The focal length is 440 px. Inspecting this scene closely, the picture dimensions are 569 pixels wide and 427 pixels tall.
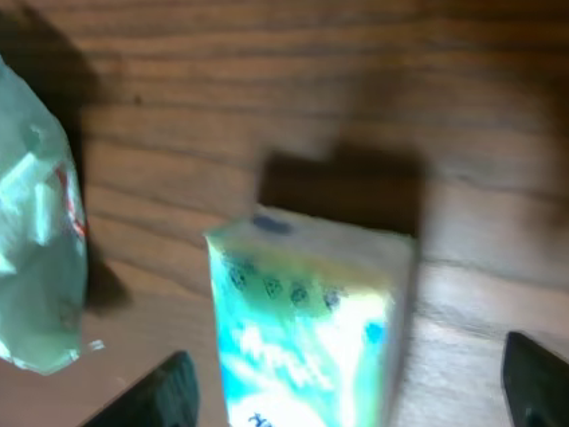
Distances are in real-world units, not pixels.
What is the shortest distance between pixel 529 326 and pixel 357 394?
54 millimetres

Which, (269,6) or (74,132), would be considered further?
(74,132)

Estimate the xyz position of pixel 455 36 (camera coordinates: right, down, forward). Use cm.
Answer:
(3.9, -4.1, 9.7)

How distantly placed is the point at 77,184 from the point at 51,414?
151 mm

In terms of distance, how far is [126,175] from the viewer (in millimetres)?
156

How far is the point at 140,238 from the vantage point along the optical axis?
16.5 centimetres

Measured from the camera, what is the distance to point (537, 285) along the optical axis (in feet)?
0.358

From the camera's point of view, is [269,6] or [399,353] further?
[399,353]

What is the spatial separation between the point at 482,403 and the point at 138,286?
130 mm

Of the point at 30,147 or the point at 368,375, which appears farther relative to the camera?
the point at 30,147

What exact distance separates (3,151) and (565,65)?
0.145 meters

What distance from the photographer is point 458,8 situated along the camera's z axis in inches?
3.70

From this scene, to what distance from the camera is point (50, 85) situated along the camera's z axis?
0.154m

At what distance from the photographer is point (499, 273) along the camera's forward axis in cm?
11.3

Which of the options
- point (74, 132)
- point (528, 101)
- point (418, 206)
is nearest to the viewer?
point (528, 101)

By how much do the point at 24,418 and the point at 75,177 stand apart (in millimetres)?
175

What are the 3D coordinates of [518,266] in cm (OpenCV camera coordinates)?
(6.3, 1.4, 11.0)

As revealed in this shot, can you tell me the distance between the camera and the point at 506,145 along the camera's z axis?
0.100m

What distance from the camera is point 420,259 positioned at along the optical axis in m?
0.121

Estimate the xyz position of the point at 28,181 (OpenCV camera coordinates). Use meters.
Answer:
(-0.077, -0.010, 0.142)

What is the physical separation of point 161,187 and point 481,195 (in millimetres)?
101

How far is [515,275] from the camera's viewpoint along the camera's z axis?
0.111m

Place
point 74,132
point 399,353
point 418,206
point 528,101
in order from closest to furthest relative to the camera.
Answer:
1. point 528,101
2. point 418,206
3. point 399,353
4. point 74,132
